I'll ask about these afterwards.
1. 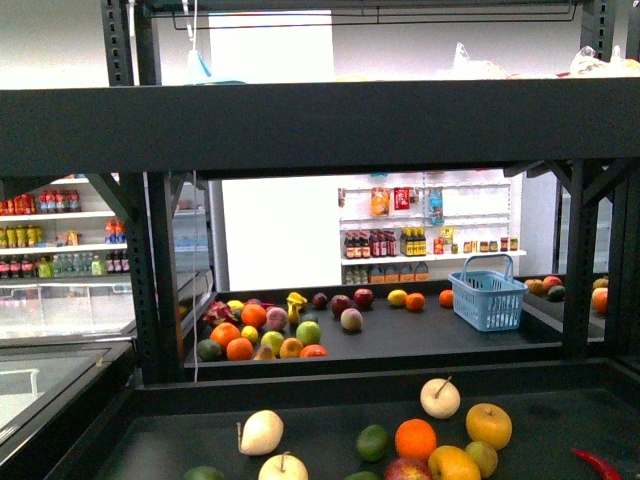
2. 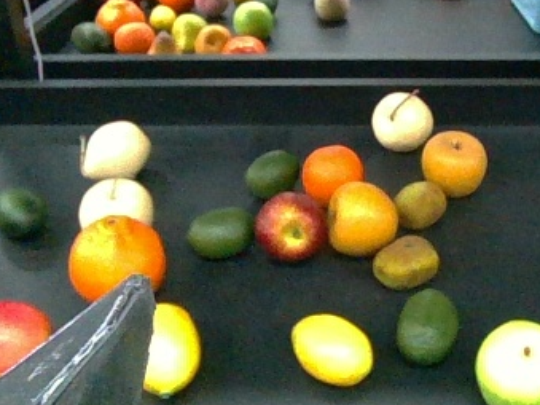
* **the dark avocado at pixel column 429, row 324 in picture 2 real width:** 56 mm
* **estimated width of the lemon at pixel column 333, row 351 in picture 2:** 80 mm
